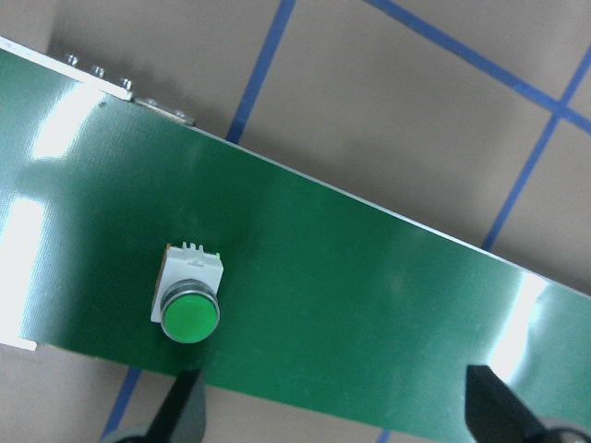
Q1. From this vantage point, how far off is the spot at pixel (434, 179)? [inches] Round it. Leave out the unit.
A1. 14

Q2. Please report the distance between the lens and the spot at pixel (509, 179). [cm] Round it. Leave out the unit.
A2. 37

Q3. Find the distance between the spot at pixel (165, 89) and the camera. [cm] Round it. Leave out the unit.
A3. 29

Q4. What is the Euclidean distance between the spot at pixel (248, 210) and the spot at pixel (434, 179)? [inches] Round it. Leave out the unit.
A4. 7

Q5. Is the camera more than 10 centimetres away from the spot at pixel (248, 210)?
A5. yes

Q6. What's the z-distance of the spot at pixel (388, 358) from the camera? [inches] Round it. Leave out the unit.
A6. 12

